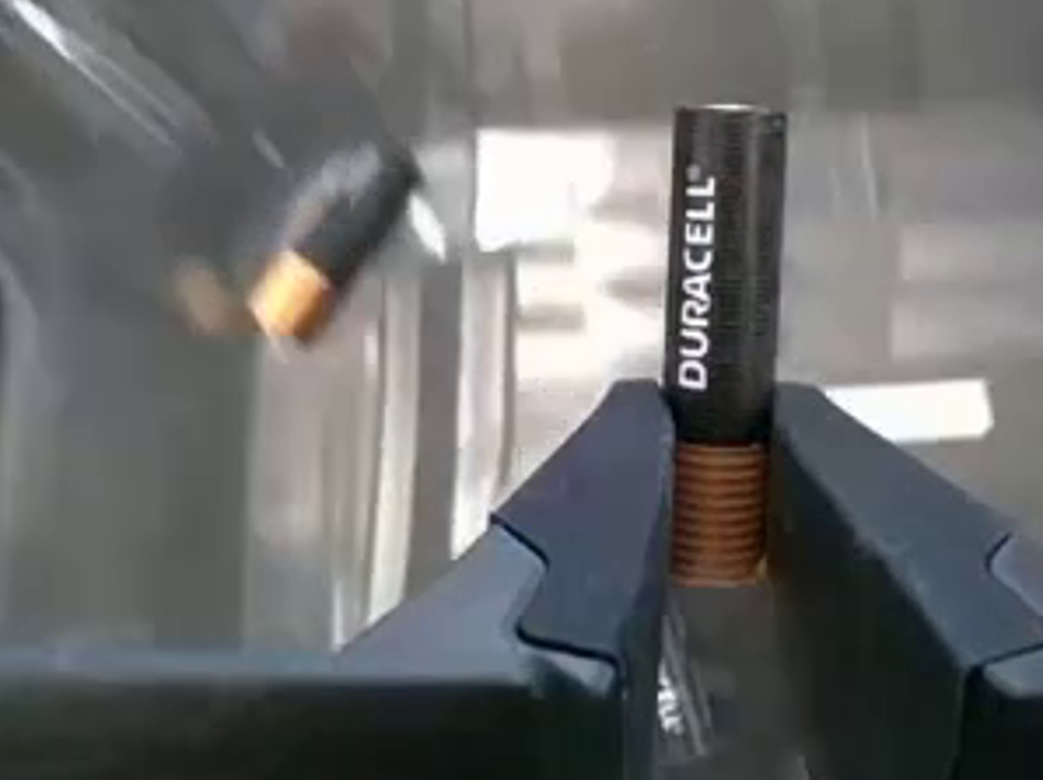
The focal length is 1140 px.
### Cutting a strip off one side of this photo to lose the dark copper-ended battery at (x=365, y=183) but keep the copper-and-black battery at (x=729, y=138), which side should I cut, right or left?
Left

### With only the camera's flash as light, would the dark copper-ended battery at (x=365, y=183) receive more flash light than the copper-and-black battery at (x=729, y=138)?
No

### Starting at the middle of the photo, does the path to the dark copper-ended battery at (x=365, y=183) head towards or away from the right border?
Away from

### If this photo were rotated 180 degrees, would the copper-and-black battery at (x=729, y=138) end up left of centre?
Yes

### Would the copper-and-black battery at (x=729, y=138) lead if the dark copper-ended battery at (x=365, y=183) and the copper-and-black battery at (x=729, y=138) got reeled in toward the camera together?
Yes

